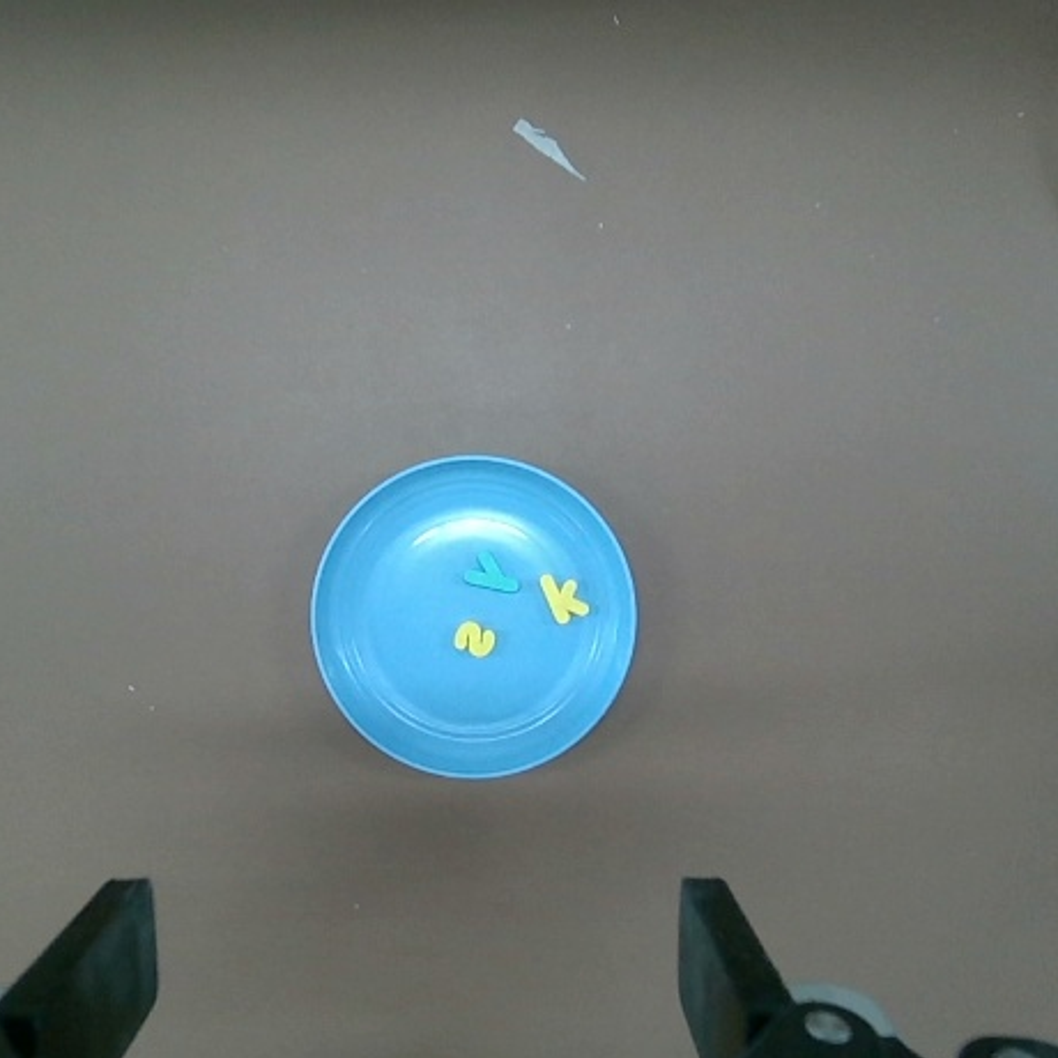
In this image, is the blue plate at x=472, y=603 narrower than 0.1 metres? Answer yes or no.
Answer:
no
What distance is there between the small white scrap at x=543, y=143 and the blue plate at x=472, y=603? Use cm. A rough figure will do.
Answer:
29 centimetres
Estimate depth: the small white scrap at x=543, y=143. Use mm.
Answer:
548 millimetres
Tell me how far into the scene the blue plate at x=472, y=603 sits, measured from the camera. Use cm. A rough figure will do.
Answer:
56 centimetres
